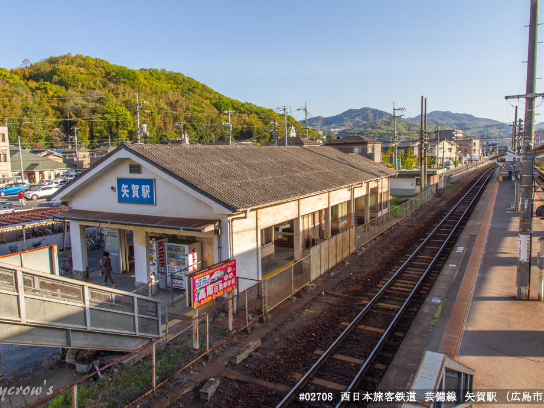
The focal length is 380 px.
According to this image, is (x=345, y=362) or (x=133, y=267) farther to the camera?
(x=133, y=267)

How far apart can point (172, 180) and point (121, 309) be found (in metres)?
4.74

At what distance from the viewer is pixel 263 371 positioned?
8890 mm

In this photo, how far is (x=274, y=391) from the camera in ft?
26.8

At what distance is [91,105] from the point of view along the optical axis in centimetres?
7608

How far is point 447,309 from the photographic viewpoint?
1196 centimetres

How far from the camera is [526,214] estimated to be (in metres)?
12.1

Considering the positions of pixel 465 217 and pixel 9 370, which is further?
pixel 465 217

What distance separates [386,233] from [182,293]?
15.2m

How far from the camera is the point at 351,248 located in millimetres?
19028

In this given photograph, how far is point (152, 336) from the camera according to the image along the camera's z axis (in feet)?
33.8

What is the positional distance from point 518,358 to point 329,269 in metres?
8.34

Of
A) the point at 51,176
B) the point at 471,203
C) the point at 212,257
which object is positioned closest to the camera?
the point at 212,257

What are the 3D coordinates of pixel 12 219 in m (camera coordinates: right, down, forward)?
(-14.09, 0.87, 20.57)

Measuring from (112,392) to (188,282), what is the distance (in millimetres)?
2833

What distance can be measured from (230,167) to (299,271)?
5.23m

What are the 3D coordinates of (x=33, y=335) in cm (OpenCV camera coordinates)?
(-488, 270, 775)

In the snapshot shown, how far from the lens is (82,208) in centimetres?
1598

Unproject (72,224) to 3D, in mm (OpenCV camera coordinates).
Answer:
(-8196, 853, 15592)

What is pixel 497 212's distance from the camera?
2987cm

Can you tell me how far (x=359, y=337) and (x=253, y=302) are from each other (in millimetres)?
3454

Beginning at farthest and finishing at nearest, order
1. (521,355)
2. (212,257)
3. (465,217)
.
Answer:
(465,217)
(212,257)
(521,355)

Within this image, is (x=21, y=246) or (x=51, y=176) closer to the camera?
(x=21, y=246)
